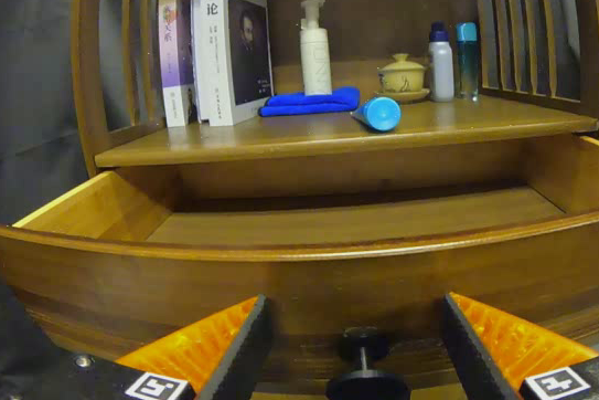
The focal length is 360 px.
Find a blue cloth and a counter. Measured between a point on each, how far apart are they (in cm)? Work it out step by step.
Blue cloth: at (310, 102), depth ≈ 49.7 cm
Counter: at (342, 133), depth ≈ 34.8 cm
Difference in the image plane ≈ 7.5 cm
Depth difference = 49.7 − 34.8 = 14.9 cm
Straight-line distance = √(difference in the image plane² + depth difference²) = √(7.5² + 14.9²) = 16.7 cm
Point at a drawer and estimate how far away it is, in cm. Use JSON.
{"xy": [353, 256], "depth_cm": 14.1}
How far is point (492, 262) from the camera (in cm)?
14.4
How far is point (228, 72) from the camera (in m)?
0.426
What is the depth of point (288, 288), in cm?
14.5
